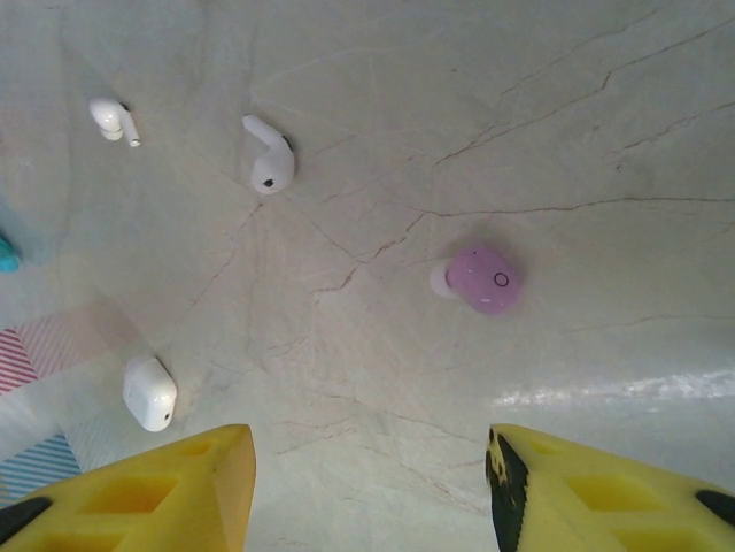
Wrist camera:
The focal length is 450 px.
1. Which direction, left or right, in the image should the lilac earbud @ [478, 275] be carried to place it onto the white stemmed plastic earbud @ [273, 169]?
Left
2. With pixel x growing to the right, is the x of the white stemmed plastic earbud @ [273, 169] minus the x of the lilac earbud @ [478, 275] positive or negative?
Negative
